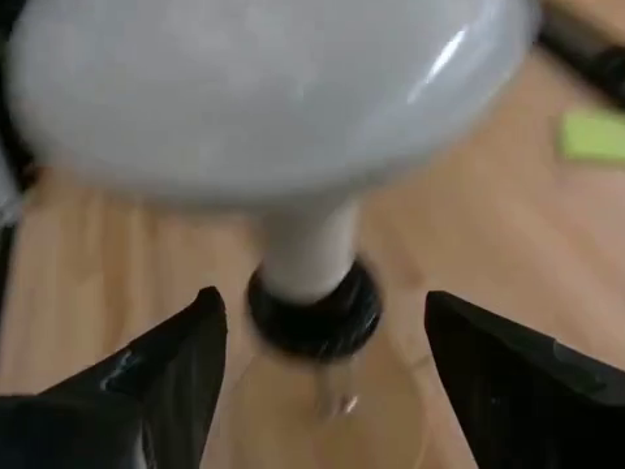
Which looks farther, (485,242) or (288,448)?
(485,242)

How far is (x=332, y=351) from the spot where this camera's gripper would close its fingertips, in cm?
8.6

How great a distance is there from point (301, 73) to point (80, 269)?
1.331ft

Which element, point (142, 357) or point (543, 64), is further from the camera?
point (543, 64)

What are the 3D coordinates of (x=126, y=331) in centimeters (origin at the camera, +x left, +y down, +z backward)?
(17.1, 8.9, -37.9)

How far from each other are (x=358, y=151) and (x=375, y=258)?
1.041 ft

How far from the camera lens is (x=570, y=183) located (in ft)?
1.50

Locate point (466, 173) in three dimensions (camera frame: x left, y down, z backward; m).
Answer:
(-0.170, -0.067, -0.475)

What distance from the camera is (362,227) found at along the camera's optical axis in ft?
1.44

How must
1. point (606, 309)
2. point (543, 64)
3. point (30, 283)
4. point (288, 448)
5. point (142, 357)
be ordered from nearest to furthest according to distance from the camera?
point (142, 357)
point (288, 448)
point (606, 309)
point (30, 283)
point (543, 64)

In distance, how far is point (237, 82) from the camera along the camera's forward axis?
10.3 cm

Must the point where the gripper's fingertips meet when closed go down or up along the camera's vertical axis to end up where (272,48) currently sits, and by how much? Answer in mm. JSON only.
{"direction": "up", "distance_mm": 65}

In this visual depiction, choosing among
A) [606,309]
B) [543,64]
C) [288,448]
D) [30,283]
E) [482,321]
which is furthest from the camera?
[543,64]

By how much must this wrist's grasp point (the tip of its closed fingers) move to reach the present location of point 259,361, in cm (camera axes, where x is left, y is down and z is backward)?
(5.0, 8.9, -24.7)

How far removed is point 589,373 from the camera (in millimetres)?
67

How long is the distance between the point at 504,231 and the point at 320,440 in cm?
26.6

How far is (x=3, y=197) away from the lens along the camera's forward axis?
0.47 metres

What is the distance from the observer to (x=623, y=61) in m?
0.54

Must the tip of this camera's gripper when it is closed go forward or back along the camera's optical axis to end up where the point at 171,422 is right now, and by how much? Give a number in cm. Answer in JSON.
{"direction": "back", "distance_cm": 4.2}

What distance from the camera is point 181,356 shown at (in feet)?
0.23

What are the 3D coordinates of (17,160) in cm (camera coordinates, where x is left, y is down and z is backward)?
(36.9, -9.2, -50.6)

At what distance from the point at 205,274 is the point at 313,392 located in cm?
15.7

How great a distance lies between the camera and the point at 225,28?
106 mm

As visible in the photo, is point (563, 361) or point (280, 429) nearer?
point (563, 361)

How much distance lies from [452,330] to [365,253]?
0.33 metres

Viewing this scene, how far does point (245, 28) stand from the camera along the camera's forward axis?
0.11 m

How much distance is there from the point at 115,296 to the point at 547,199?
1.470 feet
